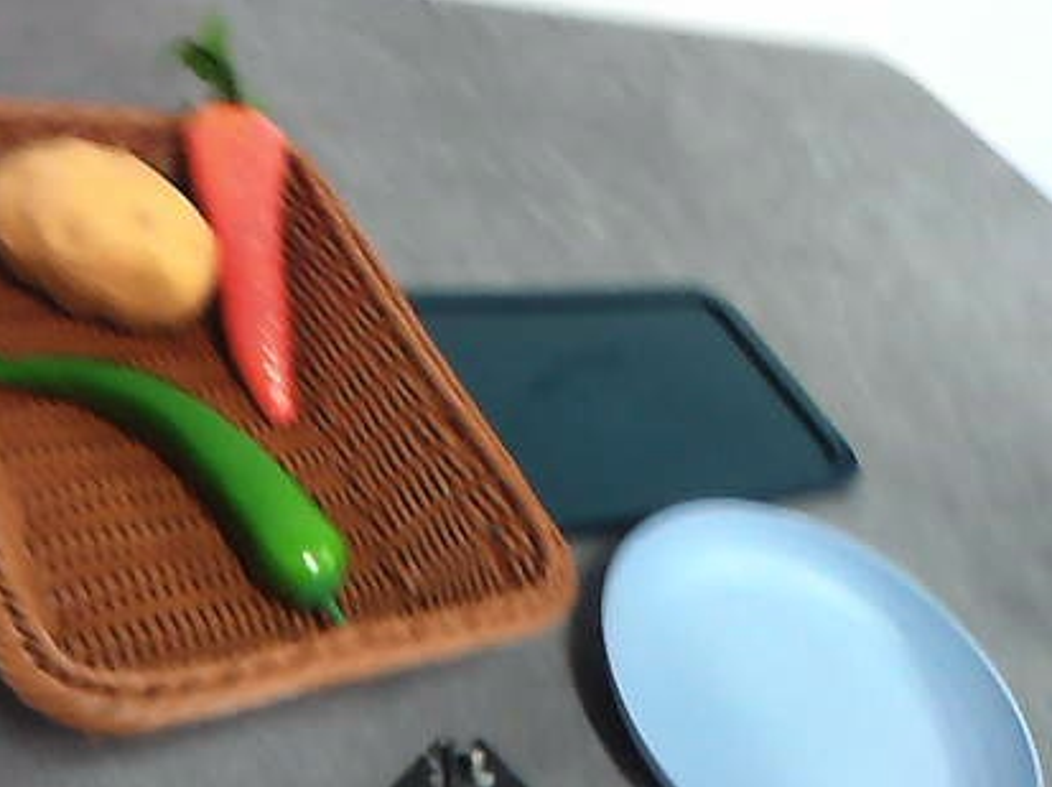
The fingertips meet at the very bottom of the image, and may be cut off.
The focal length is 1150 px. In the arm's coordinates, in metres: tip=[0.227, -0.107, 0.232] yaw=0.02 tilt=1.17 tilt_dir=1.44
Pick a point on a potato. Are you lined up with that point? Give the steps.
Potato: at (98, 233)
Spot straight below the gripper: below the image
Gap right in the image ≈ -0.090 m
Gap up in the image ≈ 0.312 m
Image right, in the arm's axes = (cos(yaw), sin(yaw)) = (cos(0.02), sin(0.02)) = (1.000, 0.020)
Image up, in the arm's axes = (-sin(yaw), cos(yaw)) = (-0.020, 1.000)
Move = gap right · image right + gap up · image up = -0.090 · (1.000, 0.020) + 0.312 · (-0.020, 1.000) = (-0.096, 0.310) m
Target = tip + move = (0.227, -0.107) + (-0.096, 0.310) = (0.131, 0.203) m
Distance to move = √((-0.096)² + 0.310²) = 0.325 m
Lined up (within 0.02 m)? 0.325 ≥ 0.02, so no
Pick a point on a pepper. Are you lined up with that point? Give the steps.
Pepper: at (245, 485)
Spot straight below the gripper: below the image
Gap right in the image ≈ -0.018 m
Gap up in the image ≈ 0.227 m
Image right, in the arm's axes = (cos(yaw), sin(yaw)) = (cos(0.02), sin(0.02)) = (1.000, 0.020)
Image up, in the arm's axes = (-sin(yaw), cos(yaw)) = (-0.020, 1.000)
Move = gap right · image right + gap up · image up = -0.018 · (1.000, 0.020) + 0.227 · (-0.020, 1.000) = (-0.023, 0.227) m
Target = tip + move = (0.227, -0.107) + (-0.023, 0.227) = (0.204, 0.120) m
Distance to move = √((-0.023)² + 0.227²) = 0.228 m
Lined up (within 0.02 m)? 0.228 ≥ 0.02, so no
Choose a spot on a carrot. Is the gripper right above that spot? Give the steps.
Carrot: at (243, 238)
Spot straight below the gripper: below the image
Gap right in the image ≈ -0.038 m
Gap up in the image ≈ 0.347 m
Image right, in the arm's axes = (cos(yaw), sin(yaw)) = (cos(0.02), sin(0.02)) = (1.000, 0.020)
Image up, in the arm's axes = (-sin(yaw), cos(yaw)) = (-0.020, 1.000)
Move = gap right · image right + gap up · image up = -0.038 · (1.000, 0.020) + 0.347 · (-0.020, 1.000) = (-0.045, 0.346) m
Target = tip + move = (0.227, -0.107) + (-0.045, 0.346) = (0.182, 0.239) m
Distance to move = √((-0.045)² + 0.346²) = 0.349 m
Lined up (within 0.02 m)? 0.349 ≥ 0.02, so no
